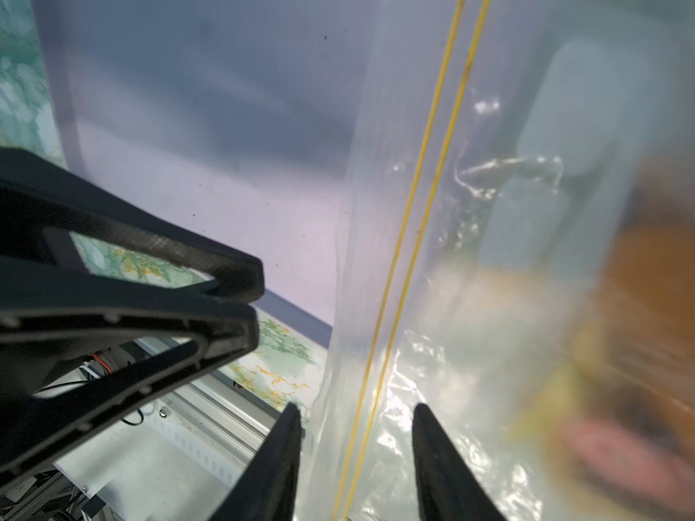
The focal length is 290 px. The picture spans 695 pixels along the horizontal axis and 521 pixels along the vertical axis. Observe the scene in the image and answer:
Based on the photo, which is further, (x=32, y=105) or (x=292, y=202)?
(x=32, y=105)

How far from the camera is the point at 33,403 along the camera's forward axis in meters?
0.079

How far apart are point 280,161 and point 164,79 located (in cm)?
8.6

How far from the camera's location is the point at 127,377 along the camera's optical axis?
0.083 metres

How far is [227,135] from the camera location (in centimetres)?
16.2

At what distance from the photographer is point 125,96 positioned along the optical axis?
182 millimetres

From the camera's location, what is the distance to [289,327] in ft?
0.636

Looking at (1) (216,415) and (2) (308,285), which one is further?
(1) (216,415)

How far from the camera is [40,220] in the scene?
0.277 ft

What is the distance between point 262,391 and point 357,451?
0.084 metres

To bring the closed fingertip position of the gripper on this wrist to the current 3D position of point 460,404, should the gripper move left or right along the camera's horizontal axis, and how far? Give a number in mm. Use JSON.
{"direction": "right", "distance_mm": 61}

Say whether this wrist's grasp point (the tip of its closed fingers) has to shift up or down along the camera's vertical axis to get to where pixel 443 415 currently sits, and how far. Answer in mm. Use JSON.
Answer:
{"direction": "down", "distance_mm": 34}

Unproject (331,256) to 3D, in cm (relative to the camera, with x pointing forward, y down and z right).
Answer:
(16.2, -0.2, -0.9)

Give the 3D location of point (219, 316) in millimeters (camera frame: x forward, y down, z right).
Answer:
(80, 14, -35)

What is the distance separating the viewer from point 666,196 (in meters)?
0.096

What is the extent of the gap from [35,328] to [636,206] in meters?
0.176

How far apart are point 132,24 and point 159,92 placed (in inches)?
1.34

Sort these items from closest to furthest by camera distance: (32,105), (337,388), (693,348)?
(693,348) → (337,388) → (32,105)

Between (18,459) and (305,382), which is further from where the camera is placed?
(305,382)

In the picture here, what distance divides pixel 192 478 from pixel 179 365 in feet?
1.158

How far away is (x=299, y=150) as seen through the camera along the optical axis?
0.485ft

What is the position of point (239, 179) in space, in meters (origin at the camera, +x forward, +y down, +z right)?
(0.169, -0.044, -0.062)

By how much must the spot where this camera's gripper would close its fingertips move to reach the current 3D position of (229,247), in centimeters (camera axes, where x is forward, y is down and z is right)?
(0.4, -5.3, -4.2)

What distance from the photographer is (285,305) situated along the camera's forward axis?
0.189 m

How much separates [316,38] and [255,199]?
8.2 centimetres

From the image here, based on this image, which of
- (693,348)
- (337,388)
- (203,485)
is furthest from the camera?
(203,485)

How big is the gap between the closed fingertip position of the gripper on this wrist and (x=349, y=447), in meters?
0.141
